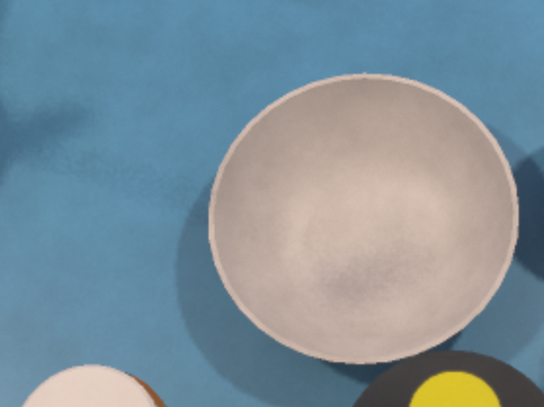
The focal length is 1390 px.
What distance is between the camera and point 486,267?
75.7 centimetres

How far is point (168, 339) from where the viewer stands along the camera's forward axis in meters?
0.796

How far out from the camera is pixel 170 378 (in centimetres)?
78.7

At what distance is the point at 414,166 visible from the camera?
0.807 meters

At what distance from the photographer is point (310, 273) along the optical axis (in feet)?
2.612

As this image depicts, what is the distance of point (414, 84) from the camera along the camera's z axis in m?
0.782

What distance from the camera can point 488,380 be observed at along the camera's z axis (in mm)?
498
